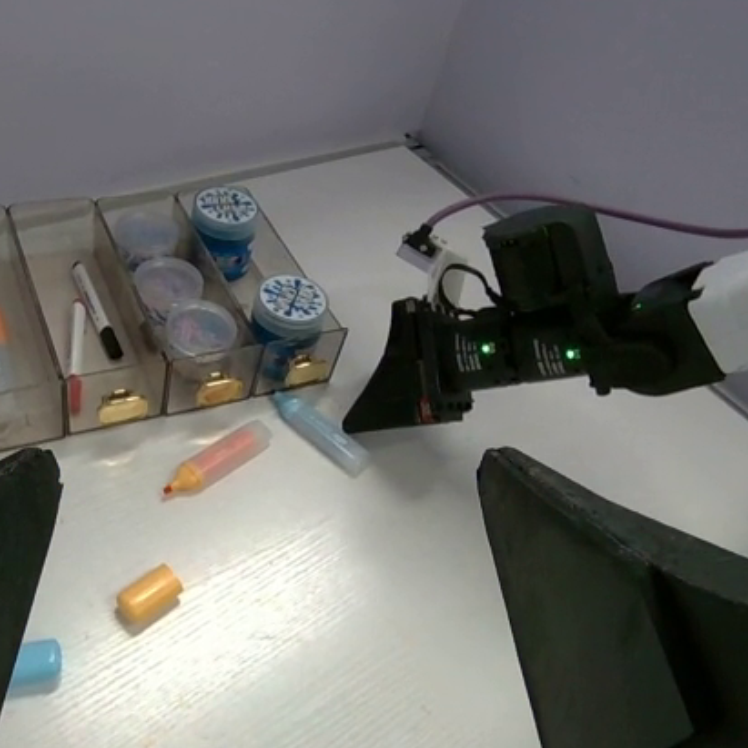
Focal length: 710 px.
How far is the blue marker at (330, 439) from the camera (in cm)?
61.3
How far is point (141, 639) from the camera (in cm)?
45.9
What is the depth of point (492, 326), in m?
0.51
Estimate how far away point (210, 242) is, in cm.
67.4
